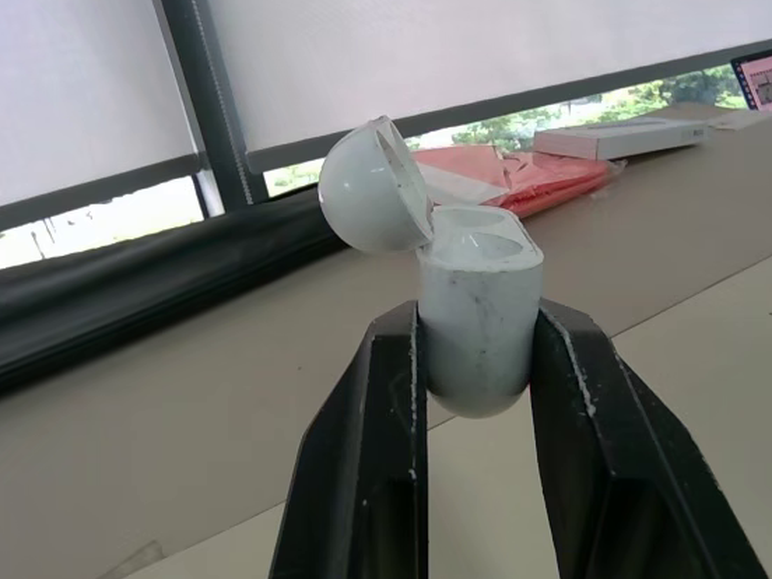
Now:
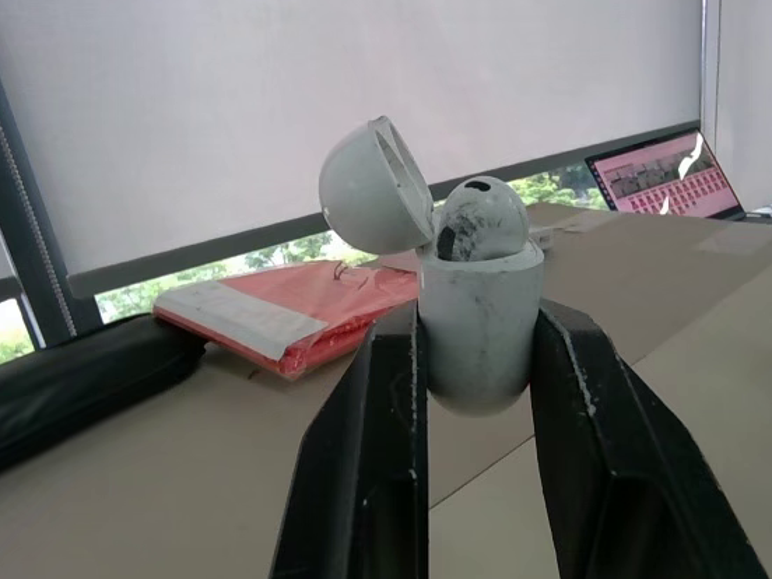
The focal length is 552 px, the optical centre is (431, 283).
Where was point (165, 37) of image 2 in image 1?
out of view
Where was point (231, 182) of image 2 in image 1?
[385, 71]
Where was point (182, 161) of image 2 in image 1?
[343, 49]
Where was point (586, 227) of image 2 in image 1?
[738, 125]
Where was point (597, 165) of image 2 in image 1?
[744, 68]
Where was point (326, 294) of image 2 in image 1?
[497, 169]
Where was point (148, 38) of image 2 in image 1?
out of view
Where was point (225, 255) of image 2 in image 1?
hidden
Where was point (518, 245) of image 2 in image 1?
moved
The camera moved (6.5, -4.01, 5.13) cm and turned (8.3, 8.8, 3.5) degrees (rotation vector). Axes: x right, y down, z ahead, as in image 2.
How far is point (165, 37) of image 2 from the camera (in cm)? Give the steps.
In image 1: out of view, so can't triangulate
Depth by eye ≈ 64.2 cm
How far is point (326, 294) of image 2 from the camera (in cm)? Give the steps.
In image 1: (497, 169)
Lens distortion: small
Corrected for the turn = (497, 169) rotated by (-8.3, -8.8, -3.5) degrees = (407, 250)
Shift in x = 407 - 326 = 81 px
Pixels from centre = 407 - 431 = -24 px
Depth = (focal length · move right - pixels from centre · move ahead) / shift = (552 · 6.5 - (-24) · 5.13) / 81 = (3588 - (-123.12)) / 81 = 3711.12 / 81 = 45.8 cm
